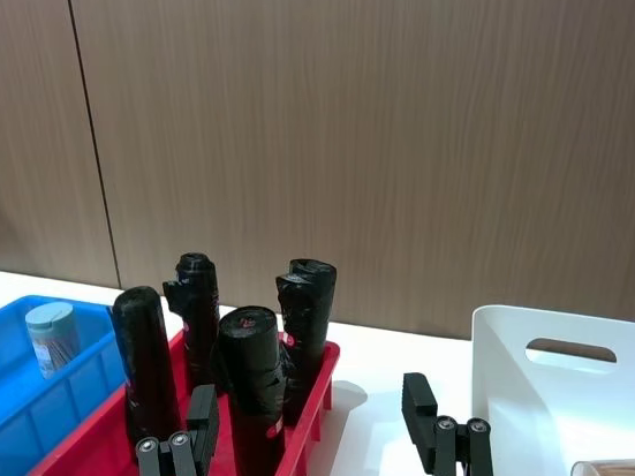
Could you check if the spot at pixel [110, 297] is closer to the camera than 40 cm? Nope
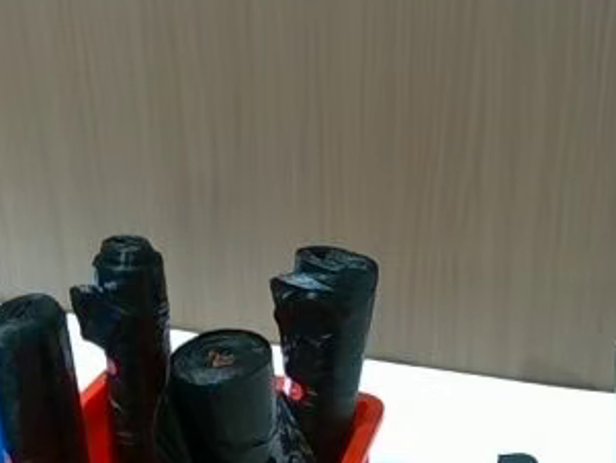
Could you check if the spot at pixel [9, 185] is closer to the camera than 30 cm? Nope
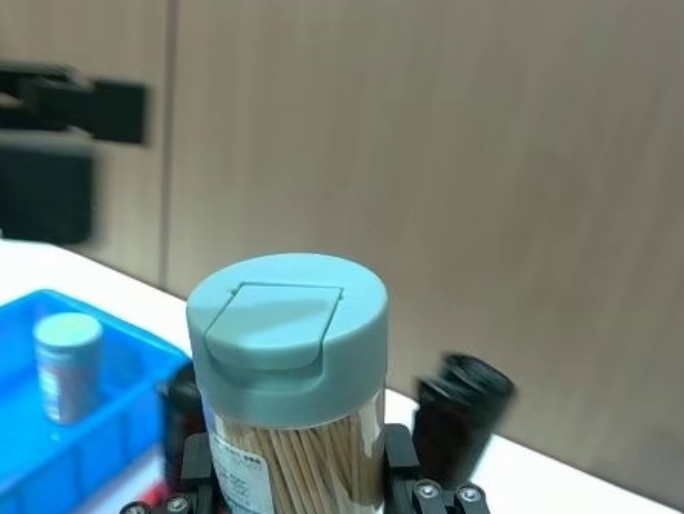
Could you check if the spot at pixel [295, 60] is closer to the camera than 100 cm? Yep
